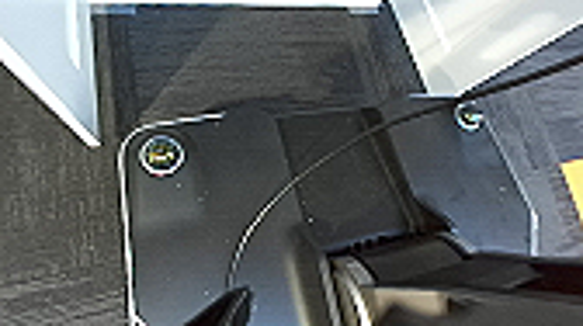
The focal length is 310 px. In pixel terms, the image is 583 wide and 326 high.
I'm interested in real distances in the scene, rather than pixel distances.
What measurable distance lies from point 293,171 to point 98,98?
481 mm

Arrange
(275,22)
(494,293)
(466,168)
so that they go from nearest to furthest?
(494,293) < (466,168) < (275,22)

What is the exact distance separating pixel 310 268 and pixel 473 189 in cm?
34.3

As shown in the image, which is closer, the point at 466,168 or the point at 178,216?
the point at 178,216

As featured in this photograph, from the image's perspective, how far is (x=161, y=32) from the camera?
76.2cm

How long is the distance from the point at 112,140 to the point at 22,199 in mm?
194

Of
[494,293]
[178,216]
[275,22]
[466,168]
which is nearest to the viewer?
[494,293]

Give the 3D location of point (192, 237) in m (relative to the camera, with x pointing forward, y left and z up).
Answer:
(0.399, 0.121, -0.085)

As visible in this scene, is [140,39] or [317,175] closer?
[317,175]

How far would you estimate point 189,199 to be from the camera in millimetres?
415

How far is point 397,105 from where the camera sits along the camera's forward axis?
58.1 centimetres

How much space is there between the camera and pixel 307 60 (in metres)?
0.872

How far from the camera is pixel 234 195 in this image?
434mm

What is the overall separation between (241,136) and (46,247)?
1.471ft

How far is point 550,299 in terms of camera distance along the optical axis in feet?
0.643

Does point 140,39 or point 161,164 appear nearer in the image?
point 161,164

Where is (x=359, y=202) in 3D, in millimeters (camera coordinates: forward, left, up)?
(514, -118, -52)

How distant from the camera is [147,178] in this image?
40.9 cm

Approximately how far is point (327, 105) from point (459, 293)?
67.2 cm

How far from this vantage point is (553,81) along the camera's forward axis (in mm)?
1172

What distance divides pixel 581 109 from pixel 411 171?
3.790 feet

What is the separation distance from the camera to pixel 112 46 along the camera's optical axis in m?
0.716

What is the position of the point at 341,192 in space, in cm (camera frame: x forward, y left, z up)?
(51.5, -9.0, -3.5)
